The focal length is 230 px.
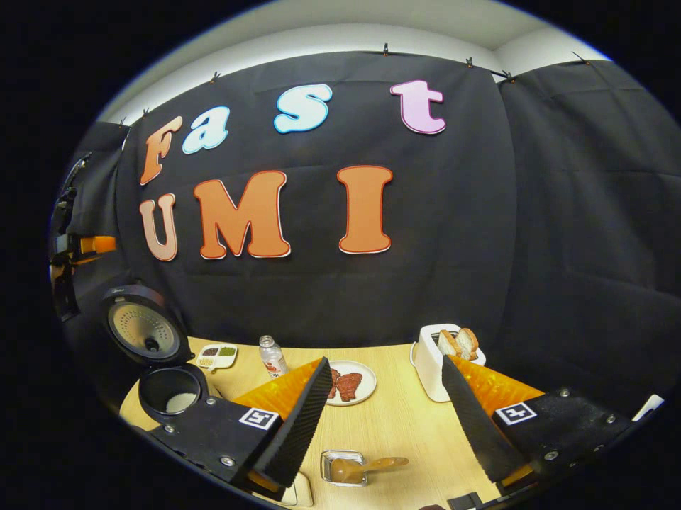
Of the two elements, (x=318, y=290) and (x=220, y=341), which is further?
(x=220, y=341)

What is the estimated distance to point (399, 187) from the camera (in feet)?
2.191

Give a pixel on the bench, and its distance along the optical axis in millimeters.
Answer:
(394, 425), 368 millimeters

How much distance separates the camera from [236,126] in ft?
2.063

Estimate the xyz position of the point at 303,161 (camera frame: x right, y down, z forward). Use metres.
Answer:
(-0.125, -0.332, 0.653)

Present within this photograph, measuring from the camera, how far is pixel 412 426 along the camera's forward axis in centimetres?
35.5

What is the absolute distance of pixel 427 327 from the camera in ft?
1.779

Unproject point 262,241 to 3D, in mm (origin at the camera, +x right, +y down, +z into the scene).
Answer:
(-261, -49, 719)

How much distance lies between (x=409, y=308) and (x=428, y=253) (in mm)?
229

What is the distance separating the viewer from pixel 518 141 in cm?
57.7

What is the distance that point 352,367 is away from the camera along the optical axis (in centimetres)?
60.4

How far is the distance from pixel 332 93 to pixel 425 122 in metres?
0.347

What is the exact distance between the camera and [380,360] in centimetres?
64.7

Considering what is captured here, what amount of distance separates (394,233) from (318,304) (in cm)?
37.1

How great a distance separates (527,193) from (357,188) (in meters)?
0.625

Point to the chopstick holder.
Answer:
[341,467]

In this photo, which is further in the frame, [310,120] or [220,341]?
[220,341]

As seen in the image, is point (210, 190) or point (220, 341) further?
point (220, 341)

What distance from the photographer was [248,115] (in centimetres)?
61.9
